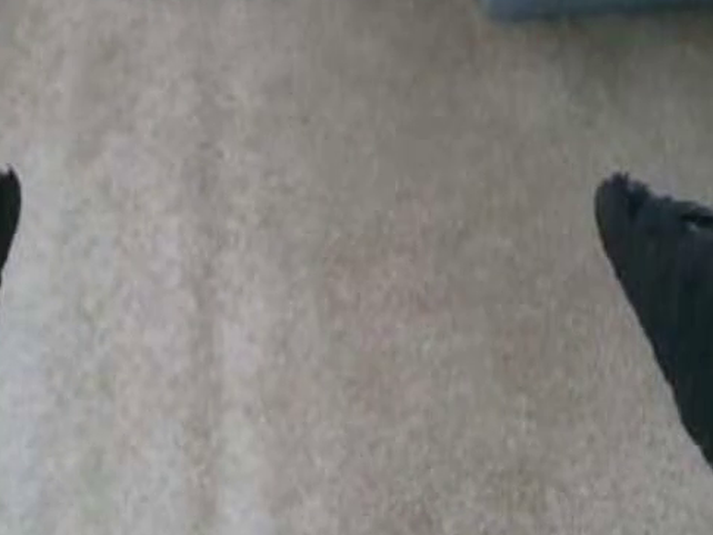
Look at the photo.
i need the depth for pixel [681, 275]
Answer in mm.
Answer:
111 millimetres
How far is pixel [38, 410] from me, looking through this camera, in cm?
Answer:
42.4 centimetres
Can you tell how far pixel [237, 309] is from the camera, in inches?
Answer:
18.5 inches
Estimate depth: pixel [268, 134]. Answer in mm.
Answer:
548 millimetres
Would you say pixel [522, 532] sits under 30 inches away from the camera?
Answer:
yes
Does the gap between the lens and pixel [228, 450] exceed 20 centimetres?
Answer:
yes
